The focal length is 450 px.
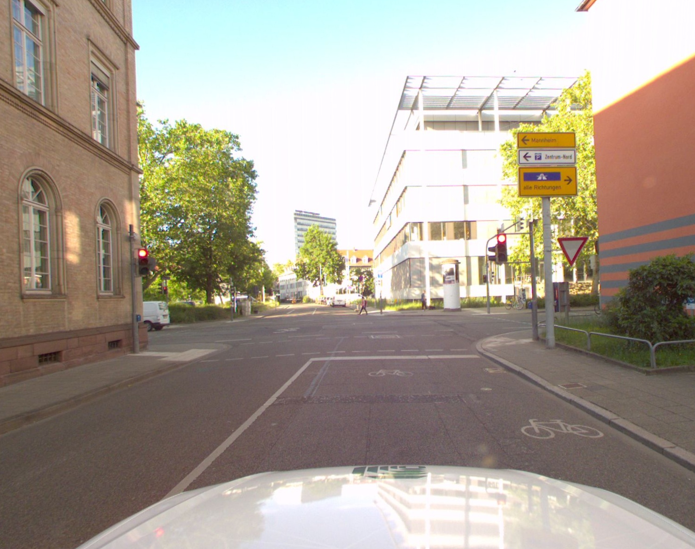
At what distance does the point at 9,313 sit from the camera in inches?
378

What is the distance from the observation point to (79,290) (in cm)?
1220

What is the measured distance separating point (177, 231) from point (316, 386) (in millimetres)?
34720

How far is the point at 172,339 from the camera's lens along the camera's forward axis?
20335mm

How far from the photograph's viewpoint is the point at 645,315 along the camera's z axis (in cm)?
843

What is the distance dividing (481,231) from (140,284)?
126 ft

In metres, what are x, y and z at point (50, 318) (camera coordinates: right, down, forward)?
(-6.76, 1.03, 10.92)

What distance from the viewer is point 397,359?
35.2ft

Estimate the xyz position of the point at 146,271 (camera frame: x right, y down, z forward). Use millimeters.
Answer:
(-6210, -82, 14663)

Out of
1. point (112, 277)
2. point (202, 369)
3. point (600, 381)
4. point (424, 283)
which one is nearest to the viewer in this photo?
point (600, 381)

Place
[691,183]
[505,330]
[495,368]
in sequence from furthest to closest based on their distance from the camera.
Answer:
[505,330]
[691,183]
[495,368]

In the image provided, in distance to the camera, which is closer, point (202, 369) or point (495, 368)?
point (495, 368)

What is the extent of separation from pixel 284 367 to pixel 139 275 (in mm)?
6831

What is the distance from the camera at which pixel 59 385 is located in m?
9.04

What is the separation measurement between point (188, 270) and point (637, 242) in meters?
40.0

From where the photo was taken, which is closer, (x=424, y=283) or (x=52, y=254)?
(x=52, y=254)

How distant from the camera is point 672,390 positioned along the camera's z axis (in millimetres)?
5917

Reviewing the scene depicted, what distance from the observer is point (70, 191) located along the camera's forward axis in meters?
12.0

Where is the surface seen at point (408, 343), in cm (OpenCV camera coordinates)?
(197, 217, 1400)

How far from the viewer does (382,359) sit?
11.0m

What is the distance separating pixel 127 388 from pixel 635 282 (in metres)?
10.5

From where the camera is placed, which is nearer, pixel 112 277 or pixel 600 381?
pixel 600 381

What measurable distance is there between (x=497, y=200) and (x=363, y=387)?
1402 inches
